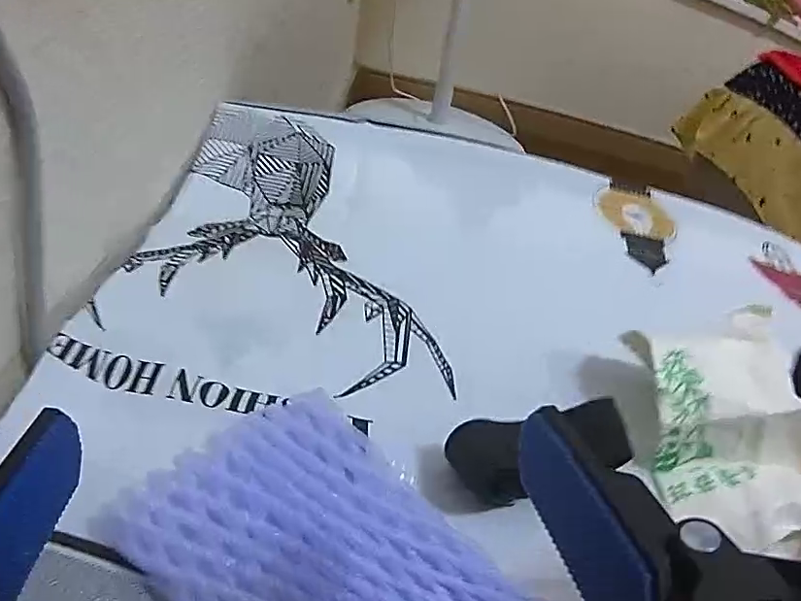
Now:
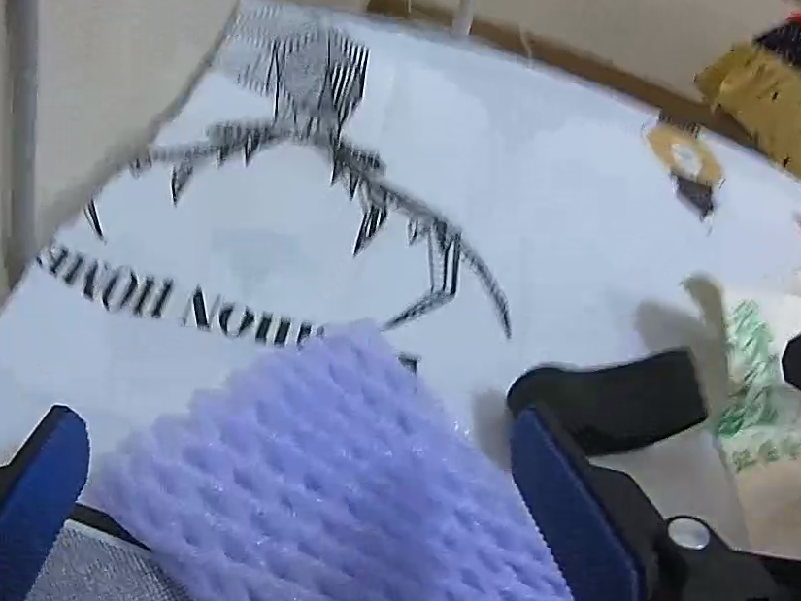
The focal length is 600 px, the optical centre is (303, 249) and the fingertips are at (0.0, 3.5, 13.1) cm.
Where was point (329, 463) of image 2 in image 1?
[287, 503]
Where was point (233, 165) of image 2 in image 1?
[213, 260]
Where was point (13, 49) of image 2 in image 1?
[20, 177]
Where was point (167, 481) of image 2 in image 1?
[155, 518]
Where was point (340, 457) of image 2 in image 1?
[296, 499]
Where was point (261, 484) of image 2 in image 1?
[230, 520]
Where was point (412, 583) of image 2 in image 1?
[354, 597]
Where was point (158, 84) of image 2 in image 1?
[147, 189]
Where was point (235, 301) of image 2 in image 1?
[213, 379]
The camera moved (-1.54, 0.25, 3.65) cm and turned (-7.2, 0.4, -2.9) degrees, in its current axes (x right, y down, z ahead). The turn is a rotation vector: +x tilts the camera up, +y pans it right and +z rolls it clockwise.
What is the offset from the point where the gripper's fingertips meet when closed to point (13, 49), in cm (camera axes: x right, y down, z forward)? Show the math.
In image 1: (20, 177)
Lens distortion: too large to triangulate
Estimated depth ≈ 13.9 cm
Right of the camera ≈ -7.7 cm
Down from the camera ≈ -5.3 cm
From the fingertips = (right, down, depth) − fingertips = (-7.7, -5.3, 13.9) − (0.0, 3.5, 13.1) = (-7.7, -8.8, 0.8) cm
Between the fingers? no
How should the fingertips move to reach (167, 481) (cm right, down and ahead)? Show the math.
In image 1: (155, 518)
Lens distortion: too large to triangulate
Estimated depth ≈ 12.2 cm
Right of the camera ≈ -3.0 cm
Down from the camera ≈ 5.1 cm
From the fingertips = (right, down, depth) − fingertips = (-3.0, 5.1, 12.2) − (0.0, 3.5, 13.1) = (-3.0, 1.6, -0.9) cm
Between the fingers? maybe
